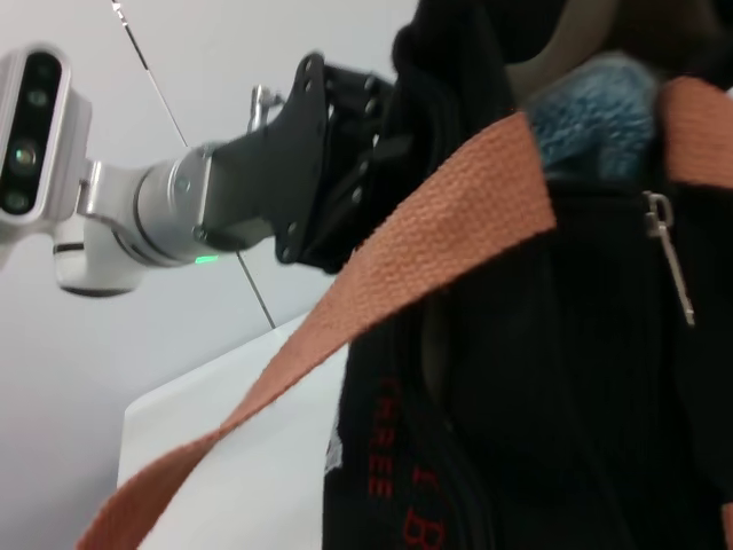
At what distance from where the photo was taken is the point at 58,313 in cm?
78.1

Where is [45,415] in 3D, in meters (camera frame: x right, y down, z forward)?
(-0.377, 0.159, 0.802)

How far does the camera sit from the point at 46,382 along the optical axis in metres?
0.793

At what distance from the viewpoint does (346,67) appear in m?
0.826

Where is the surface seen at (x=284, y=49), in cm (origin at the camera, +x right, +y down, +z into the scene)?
(-10.3, -26.0, 79.9)

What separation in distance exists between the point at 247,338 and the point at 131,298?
145 mm

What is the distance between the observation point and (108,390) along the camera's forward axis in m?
0.817

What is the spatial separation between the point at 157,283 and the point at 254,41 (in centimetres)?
29.7

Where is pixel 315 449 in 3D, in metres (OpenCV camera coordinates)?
(-0.049, 0.146, 0.584)

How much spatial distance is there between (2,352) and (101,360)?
0.101 meters

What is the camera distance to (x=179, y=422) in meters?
0.716

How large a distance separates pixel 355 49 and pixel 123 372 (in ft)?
1.538

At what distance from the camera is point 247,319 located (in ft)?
2.797

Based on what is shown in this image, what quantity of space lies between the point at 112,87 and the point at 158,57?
2.31 inches

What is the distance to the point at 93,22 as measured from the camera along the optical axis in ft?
2.406

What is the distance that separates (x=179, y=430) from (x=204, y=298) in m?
0.183

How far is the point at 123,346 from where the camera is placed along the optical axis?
811 millimetres

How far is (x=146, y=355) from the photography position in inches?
32.37
